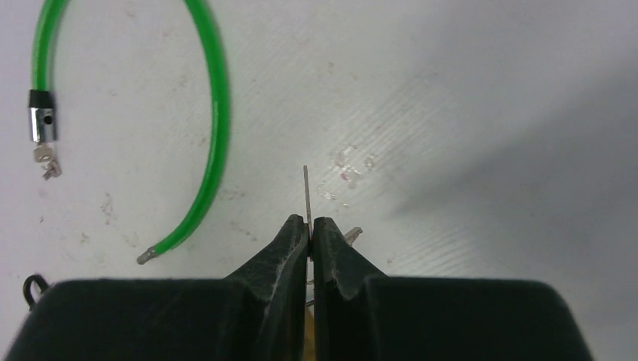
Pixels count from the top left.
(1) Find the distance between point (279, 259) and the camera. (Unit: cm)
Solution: about 9.0 centimetres
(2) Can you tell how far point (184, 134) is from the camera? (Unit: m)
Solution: about 0.290 metres
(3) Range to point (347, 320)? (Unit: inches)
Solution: about 2.0 inches
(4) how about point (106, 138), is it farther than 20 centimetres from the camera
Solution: yes
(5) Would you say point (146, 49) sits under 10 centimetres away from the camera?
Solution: no
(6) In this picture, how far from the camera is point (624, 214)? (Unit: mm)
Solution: about 164 millimetres
